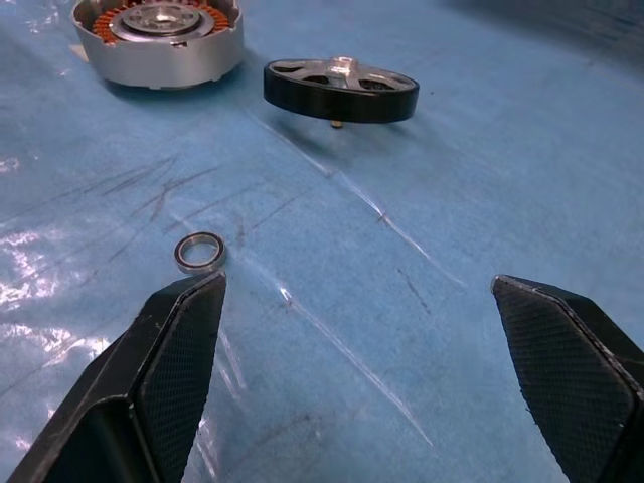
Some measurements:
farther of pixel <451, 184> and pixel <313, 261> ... Pixel <451, 184>
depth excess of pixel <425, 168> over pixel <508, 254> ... 3.4 cm
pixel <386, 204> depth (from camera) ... 19.0 cm
